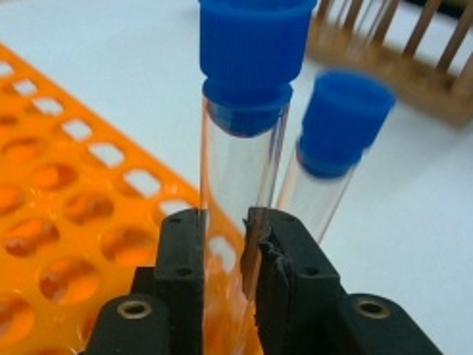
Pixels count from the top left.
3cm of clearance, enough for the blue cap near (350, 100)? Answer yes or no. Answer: Yes
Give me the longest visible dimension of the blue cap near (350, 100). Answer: Roughly 1.9cm
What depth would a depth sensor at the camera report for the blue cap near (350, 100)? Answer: Roughly 7.4cm
